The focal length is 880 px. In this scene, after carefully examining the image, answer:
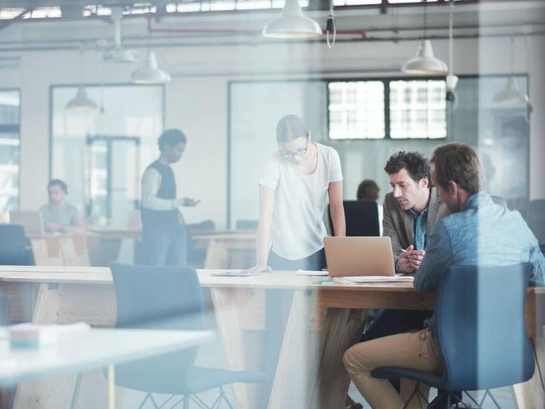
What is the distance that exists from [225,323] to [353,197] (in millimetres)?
8134

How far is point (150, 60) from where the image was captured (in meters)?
8.79

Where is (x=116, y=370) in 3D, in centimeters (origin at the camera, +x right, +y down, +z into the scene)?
(-56, 59, 313)

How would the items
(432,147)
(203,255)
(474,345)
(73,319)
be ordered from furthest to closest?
(432,147) > (203,255) > (73,319) > (474,345)

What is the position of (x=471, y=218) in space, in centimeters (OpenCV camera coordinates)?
(71, 5, 311)

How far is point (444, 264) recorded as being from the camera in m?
3.09

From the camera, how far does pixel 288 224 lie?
4.26 metres

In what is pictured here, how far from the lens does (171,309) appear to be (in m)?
3.02

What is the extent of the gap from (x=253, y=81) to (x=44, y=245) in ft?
15.7

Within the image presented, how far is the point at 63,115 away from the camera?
499 inches

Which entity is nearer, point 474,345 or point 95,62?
point 474,345

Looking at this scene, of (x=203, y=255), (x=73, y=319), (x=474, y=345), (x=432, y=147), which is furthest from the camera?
(x=432, y=147)

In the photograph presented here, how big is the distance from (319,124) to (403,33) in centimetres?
162

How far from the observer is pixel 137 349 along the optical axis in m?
2.07

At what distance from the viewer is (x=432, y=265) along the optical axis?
311cm

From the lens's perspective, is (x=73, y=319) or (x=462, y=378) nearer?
(x=462, y=378)

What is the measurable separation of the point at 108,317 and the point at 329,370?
3.31 feet

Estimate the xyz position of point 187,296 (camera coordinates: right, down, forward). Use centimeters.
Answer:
(-29, 31, 300)

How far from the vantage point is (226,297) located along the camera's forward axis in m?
3.66

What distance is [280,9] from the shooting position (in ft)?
36.4

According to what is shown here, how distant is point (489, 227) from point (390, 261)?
645mm

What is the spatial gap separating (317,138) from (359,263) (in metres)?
8.15

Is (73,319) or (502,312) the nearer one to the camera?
(502,312)
